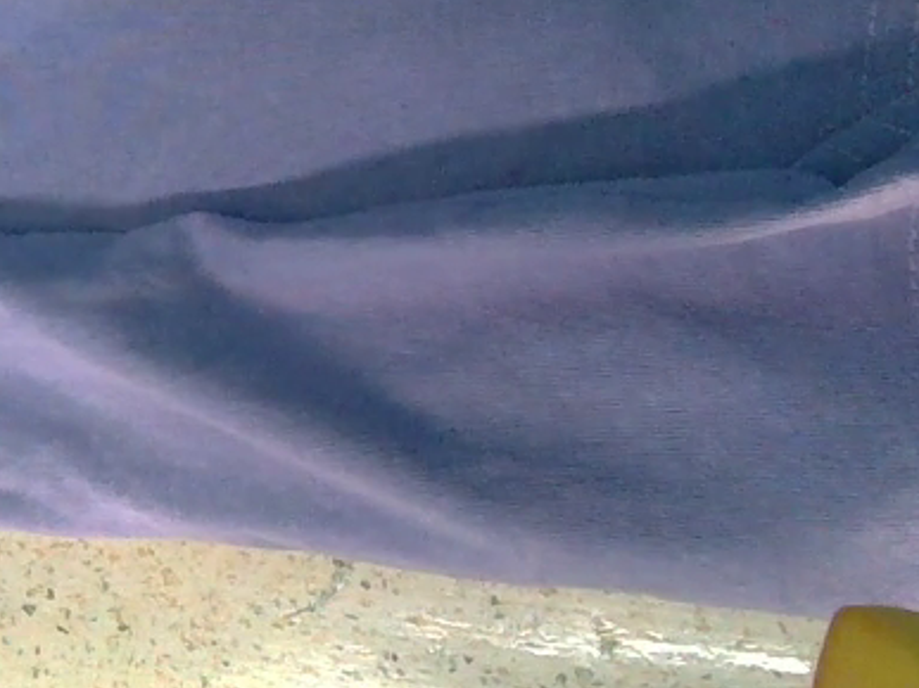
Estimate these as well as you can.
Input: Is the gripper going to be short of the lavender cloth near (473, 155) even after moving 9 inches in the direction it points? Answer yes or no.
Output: no
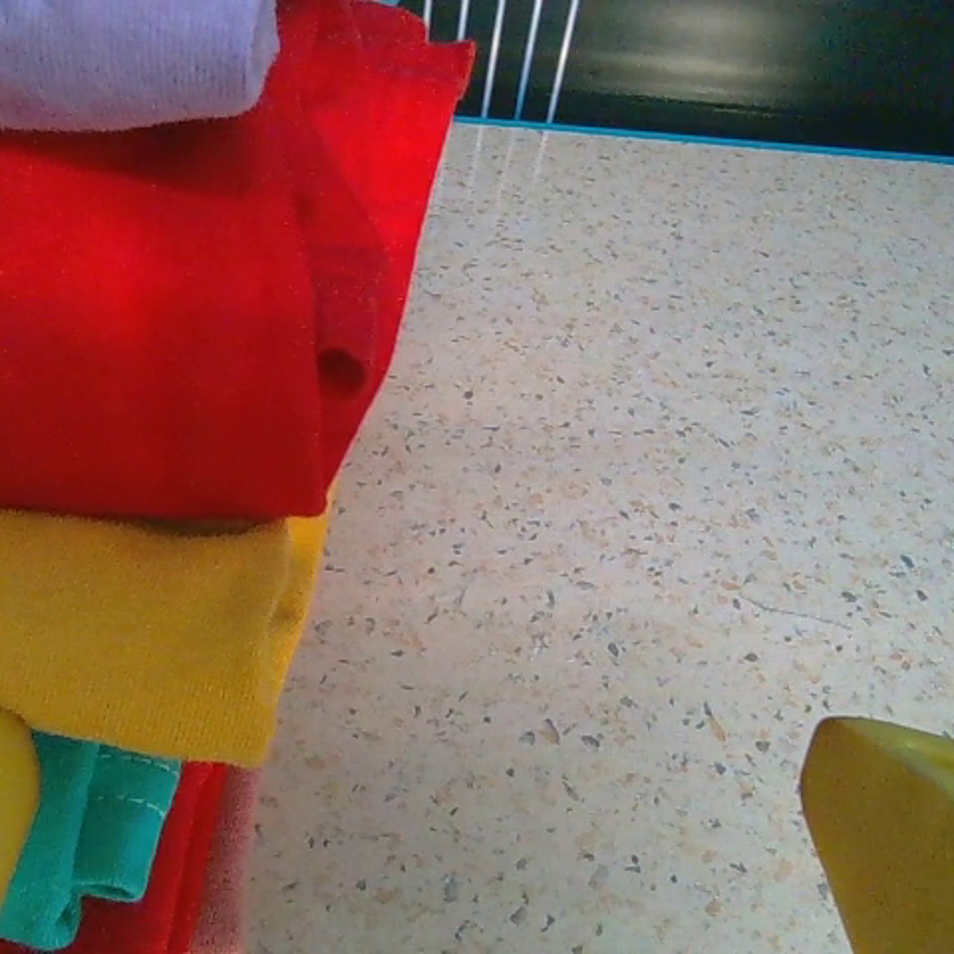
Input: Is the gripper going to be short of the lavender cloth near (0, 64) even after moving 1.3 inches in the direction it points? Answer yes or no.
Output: no
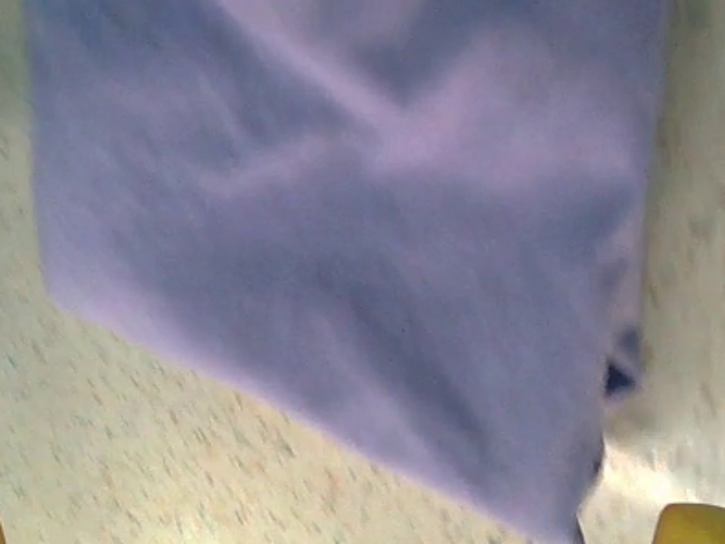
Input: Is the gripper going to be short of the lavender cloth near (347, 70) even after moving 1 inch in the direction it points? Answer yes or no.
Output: yes
